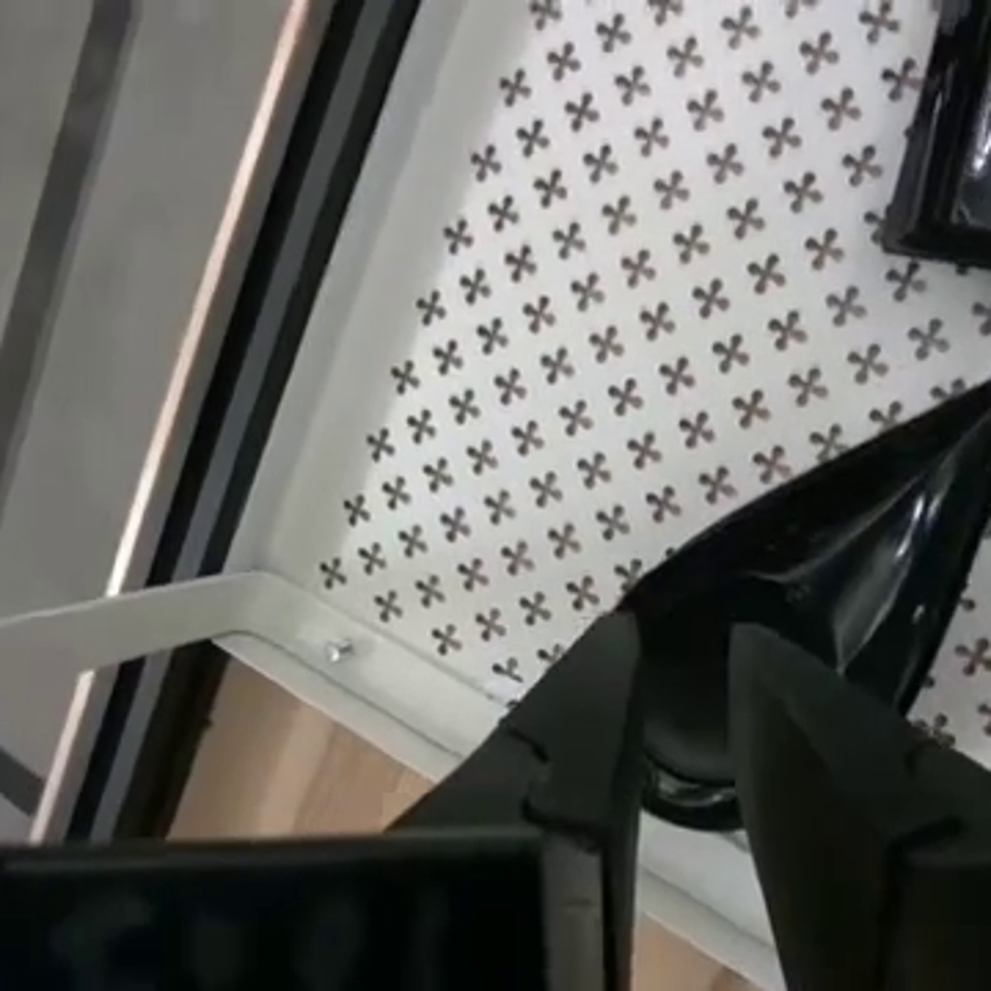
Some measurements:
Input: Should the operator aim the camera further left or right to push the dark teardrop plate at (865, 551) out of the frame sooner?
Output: left
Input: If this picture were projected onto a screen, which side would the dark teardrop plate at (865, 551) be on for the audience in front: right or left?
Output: right
